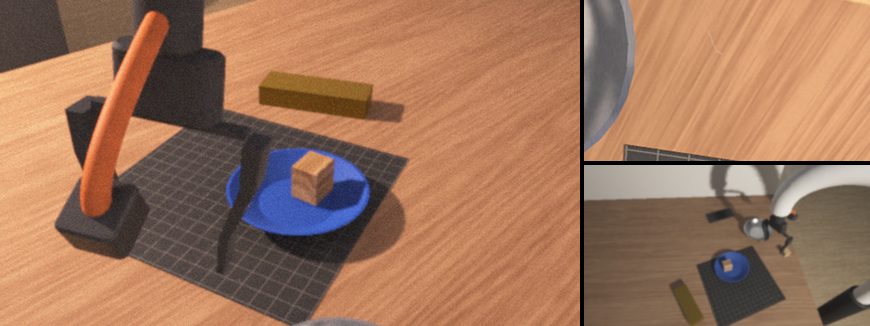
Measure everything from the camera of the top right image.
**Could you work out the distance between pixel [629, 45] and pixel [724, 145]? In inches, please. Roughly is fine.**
3

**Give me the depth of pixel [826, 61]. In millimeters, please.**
182

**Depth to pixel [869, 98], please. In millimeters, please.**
188

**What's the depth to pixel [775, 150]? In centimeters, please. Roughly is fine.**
20

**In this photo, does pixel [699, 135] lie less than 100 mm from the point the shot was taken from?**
Nope

